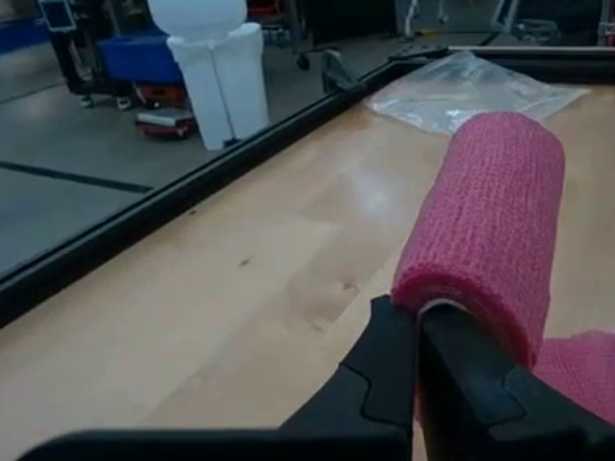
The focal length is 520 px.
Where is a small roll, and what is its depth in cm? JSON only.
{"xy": [477, 260], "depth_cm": 10.1}
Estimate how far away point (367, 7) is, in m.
4.51
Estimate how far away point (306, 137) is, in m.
0.50
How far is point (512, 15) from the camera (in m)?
2.79
